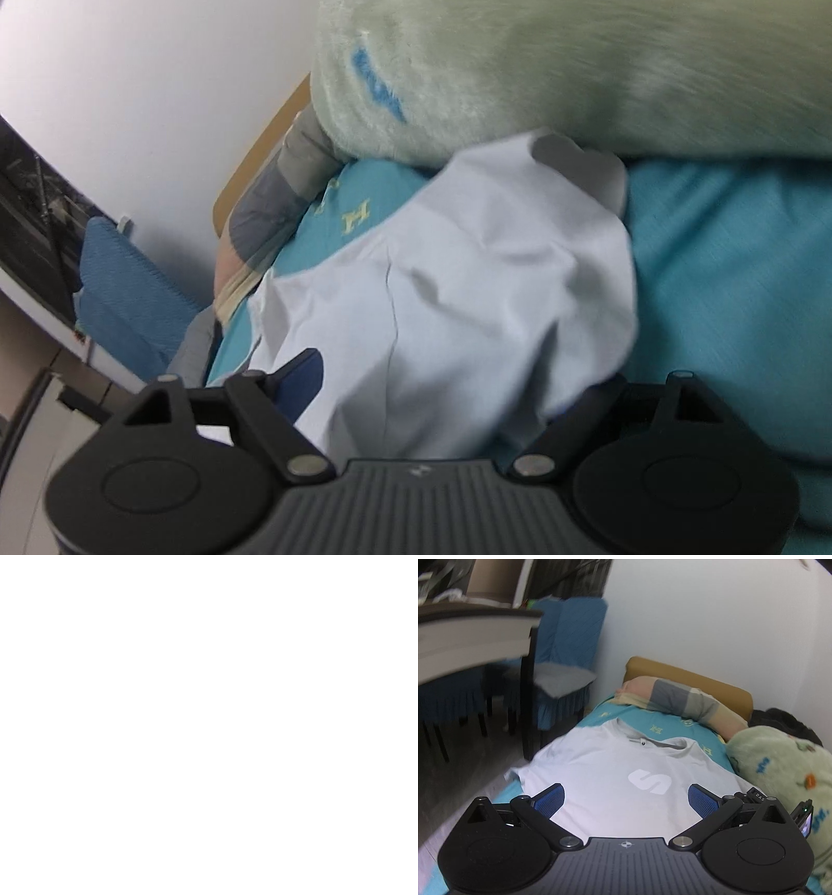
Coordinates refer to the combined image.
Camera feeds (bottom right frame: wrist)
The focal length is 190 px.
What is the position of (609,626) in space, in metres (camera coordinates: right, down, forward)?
(-0.126, -0.779, 1.156)

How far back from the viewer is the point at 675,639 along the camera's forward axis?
1080 mm

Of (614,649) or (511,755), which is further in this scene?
(614,649)

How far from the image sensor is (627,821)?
322 millimetres

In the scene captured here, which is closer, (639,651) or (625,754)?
(625,754)

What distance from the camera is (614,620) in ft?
3.71

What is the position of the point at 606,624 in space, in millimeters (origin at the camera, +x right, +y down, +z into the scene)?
(-152, -791, 1159)

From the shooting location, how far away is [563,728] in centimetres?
128.9

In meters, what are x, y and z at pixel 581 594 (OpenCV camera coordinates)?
(-0.358, -1.125, 1.158)

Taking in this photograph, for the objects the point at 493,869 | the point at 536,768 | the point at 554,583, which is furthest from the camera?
the point at 554,583

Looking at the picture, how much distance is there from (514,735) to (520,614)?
2.699 ft

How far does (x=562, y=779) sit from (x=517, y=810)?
0.31 metres

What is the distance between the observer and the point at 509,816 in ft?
0.26

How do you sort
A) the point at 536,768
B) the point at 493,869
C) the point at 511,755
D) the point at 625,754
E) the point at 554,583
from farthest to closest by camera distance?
the point at 554,583 > the point at 511,755 > the point at 625,754 > the point at 536,768 > the point at 493,869

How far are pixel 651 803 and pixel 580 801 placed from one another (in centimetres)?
13.4

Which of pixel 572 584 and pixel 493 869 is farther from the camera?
pixel 572 584

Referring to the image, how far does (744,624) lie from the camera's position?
2.936 ft

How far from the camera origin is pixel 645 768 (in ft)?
1.52

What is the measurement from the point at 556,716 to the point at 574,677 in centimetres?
23.3

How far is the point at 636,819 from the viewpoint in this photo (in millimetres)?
326

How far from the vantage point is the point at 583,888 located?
38 mm

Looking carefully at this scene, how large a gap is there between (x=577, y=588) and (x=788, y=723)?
68.67 inches

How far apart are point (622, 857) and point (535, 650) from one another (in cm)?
87.2
